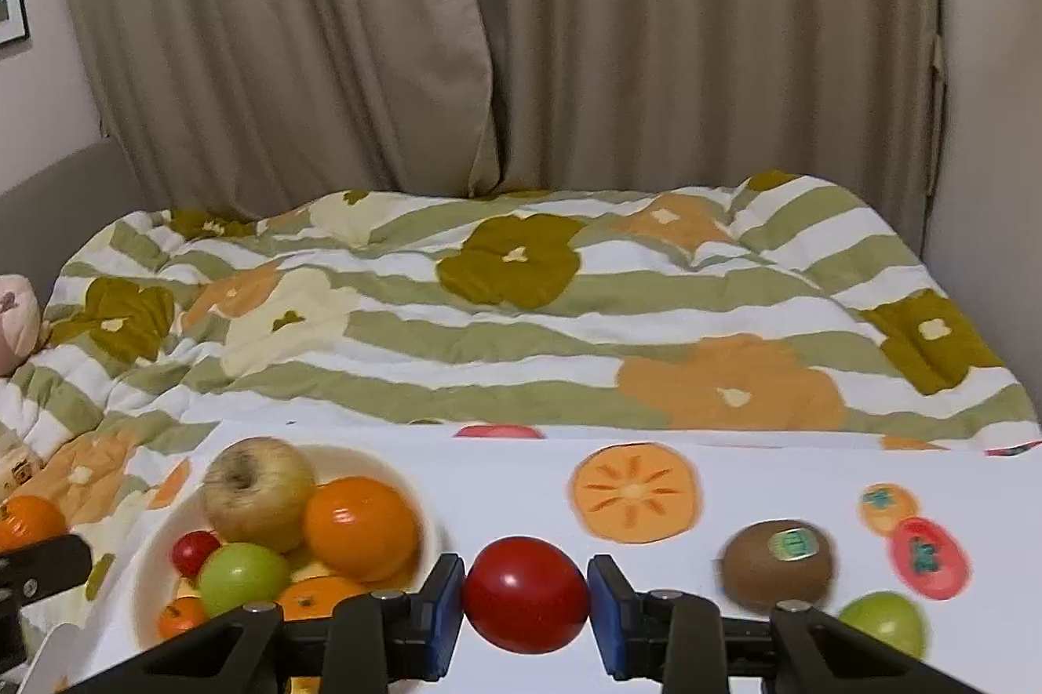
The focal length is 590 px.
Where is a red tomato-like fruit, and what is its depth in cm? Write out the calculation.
Position in the image: (526, 600)
Edges: (470, 568), (583, 625)
Span in pixels = √((583 − 470)² + (625 − 568)²) = 127 px
Physical span ≈ 2.8 cm
Depth = focal length × physical span ÷ span in pixels = 590 × 2.8 ÷ 127 = 13.0 cm
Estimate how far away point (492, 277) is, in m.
0.947
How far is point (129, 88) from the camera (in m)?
1.142
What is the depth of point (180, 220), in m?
1.245
